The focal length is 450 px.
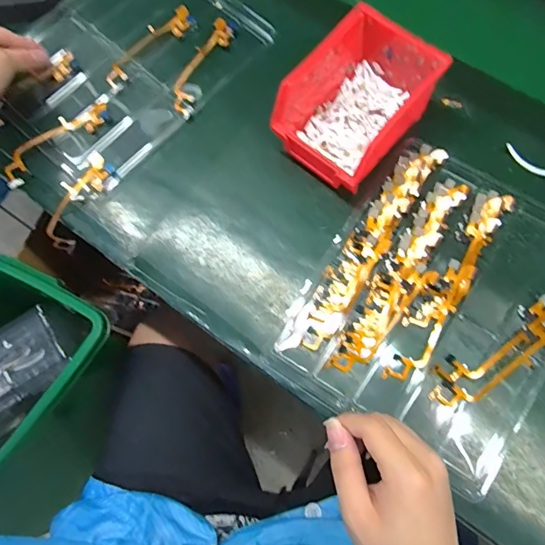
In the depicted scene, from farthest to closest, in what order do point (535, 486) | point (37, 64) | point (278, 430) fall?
point (278, 430), point (37, 64), point (535, 486)

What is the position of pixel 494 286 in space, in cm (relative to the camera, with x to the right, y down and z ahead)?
(20.8, 1.3, 40.3)

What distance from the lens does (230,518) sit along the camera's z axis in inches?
18.97

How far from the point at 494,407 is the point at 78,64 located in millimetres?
561

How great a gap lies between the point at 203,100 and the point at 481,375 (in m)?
0.40

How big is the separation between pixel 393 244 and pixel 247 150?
0.19 metres

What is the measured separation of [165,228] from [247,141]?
12.7cm

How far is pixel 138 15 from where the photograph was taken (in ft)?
1.81

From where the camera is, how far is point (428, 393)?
0.38 meters

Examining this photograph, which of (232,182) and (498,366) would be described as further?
(232,182)

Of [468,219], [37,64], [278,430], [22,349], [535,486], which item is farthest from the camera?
[278,430]

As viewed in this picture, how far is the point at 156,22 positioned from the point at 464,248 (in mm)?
437

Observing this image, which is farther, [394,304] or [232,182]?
[232,182]

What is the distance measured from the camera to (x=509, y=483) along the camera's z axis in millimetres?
352

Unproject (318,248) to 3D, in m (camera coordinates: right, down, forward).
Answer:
(0.046, -0.023, 0.433)

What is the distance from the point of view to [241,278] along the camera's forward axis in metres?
0.44

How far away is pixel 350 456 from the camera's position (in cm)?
28.6

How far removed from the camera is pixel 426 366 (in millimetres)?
383

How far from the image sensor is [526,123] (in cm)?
45.4

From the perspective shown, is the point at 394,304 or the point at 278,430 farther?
the point at 278,430

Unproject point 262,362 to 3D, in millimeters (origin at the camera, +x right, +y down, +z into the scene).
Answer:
(-8, 83, 406)

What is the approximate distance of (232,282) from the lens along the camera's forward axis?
0.44m

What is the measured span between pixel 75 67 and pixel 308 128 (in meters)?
0.28
